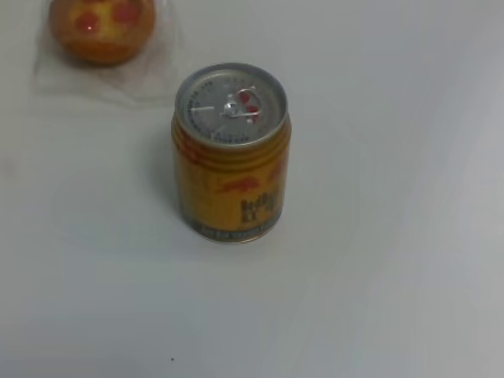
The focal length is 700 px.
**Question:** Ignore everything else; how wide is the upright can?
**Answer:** 62 mm

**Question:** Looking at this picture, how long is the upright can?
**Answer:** 104 mm

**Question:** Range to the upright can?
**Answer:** 359 mm

